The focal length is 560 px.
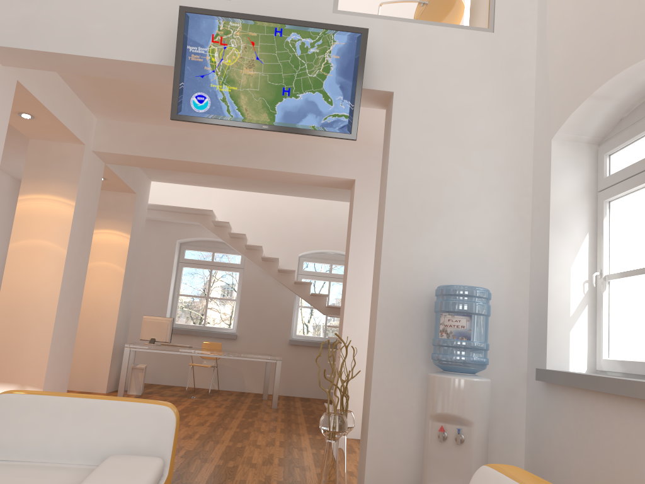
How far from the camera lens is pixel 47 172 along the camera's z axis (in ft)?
20.8

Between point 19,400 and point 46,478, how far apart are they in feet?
1.64

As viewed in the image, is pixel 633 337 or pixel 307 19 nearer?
pixel 633 337

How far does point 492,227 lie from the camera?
421cm

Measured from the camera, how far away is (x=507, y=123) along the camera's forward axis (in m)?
4.36

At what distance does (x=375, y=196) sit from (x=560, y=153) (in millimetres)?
2924

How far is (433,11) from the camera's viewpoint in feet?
14.8

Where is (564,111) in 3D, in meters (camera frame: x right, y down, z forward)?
(1.68, -0.90, 3.87)

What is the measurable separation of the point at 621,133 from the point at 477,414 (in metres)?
2.11

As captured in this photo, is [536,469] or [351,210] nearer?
[536,469]

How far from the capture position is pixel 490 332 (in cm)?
407

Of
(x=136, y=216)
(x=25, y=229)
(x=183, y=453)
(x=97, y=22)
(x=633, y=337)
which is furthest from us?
(x=136, y=216)

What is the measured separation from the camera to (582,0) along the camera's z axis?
3774mm

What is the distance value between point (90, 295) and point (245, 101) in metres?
5.38

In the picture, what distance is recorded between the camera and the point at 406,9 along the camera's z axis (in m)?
4.49

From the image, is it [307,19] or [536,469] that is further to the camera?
[307,19]

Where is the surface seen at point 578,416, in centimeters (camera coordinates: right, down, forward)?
(151, 102, 328)

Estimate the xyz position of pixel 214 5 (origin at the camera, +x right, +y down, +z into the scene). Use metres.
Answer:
(-0.84, -1.84, 4.36)

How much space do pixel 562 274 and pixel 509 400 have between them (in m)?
0.97

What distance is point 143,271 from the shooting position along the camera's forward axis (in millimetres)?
10309

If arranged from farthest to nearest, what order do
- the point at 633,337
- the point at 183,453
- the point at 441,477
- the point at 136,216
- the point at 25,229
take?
the point at 136,216 > the point at 25,229 > the point at 183,453 > the point at 633,337 > the point at 441,477

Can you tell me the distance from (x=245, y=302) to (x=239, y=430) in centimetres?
435

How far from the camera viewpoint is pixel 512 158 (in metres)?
4.31
